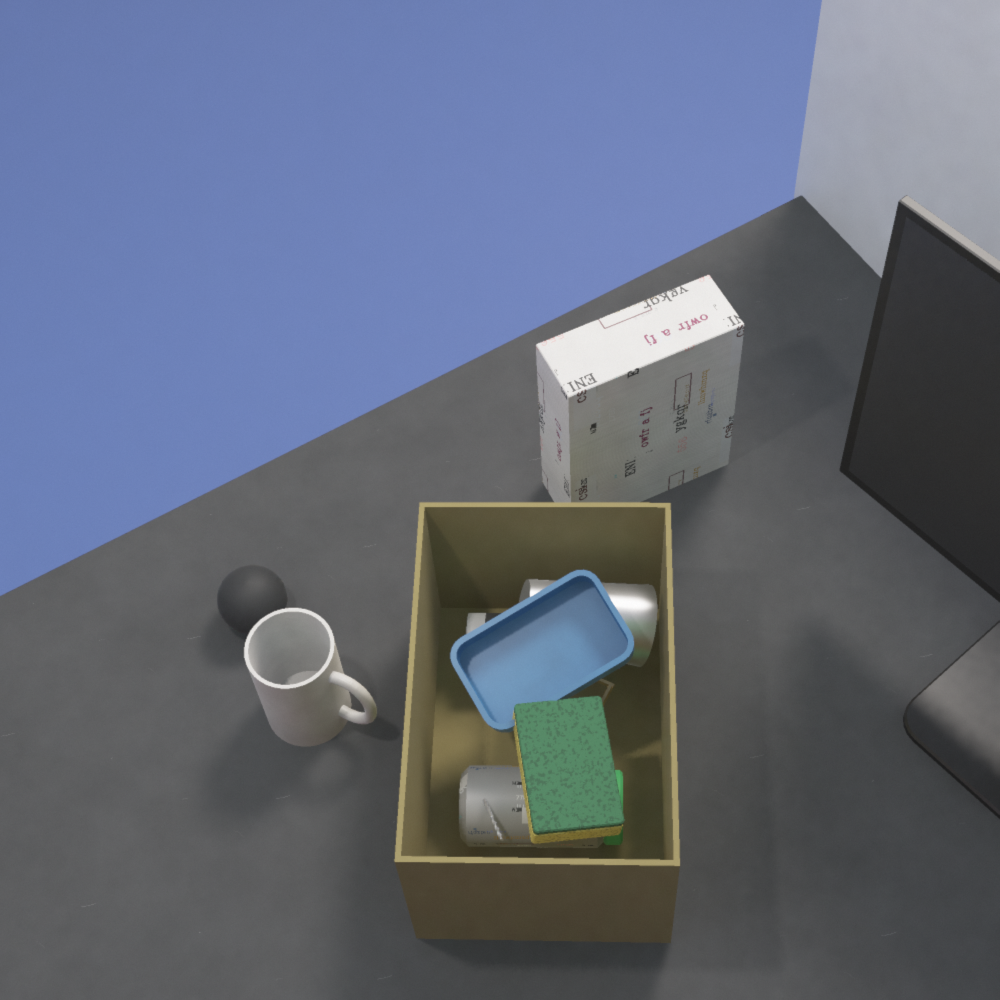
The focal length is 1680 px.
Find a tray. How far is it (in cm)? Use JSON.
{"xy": [543, 648], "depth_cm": 132.4}
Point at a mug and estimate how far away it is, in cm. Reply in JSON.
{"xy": [294, 660], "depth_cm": 143.0}
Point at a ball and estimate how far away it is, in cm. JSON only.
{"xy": [250, 596], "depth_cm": 143.1}
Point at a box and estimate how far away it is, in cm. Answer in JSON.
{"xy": [640, 397], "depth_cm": 139.2}
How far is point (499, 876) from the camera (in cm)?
119.8
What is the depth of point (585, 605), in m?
1.33
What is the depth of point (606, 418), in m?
1.39
